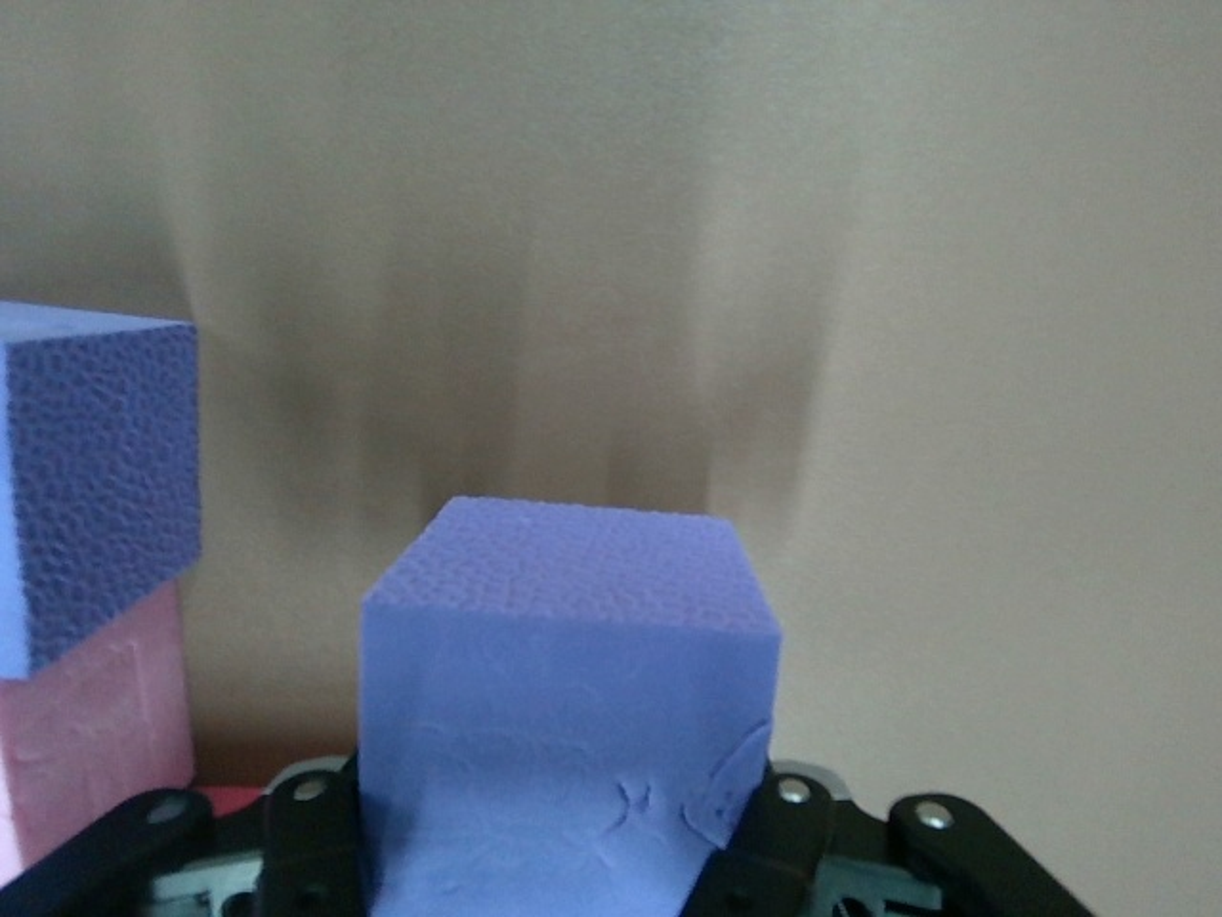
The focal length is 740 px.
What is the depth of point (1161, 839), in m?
0.215
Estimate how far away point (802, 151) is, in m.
0.168
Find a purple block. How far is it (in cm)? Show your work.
Pixel: (569, 660)
Opposite edges: (361, 707), (770, 707)
Size in pixels = 770 - 361 = 409 px
Physical size ~ 5.9 cm
Distance = focal length * physical size / size in pixels = 740 * 5.9 / 409 = 10.7 cm
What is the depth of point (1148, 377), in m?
0.182
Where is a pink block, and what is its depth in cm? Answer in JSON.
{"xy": [96, 734], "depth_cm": 16.2}
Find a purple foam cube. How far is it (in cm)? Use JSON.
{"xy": [100, 447], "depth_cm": 14.4}
